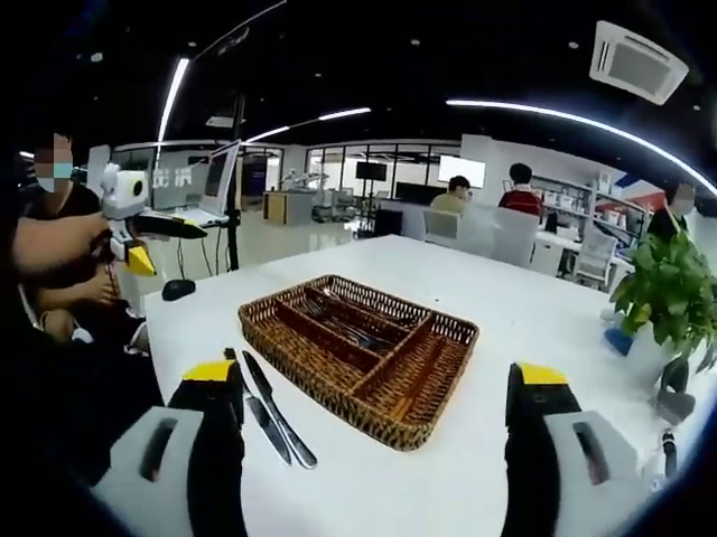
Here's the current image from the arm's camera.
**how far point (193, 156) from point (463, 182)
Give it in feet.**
19.9 ft.

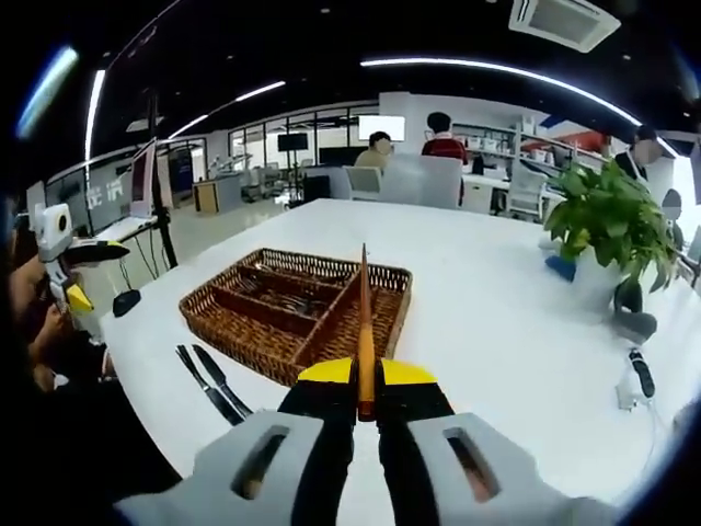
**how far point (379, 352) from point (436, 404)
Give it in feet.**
0.8 ft.

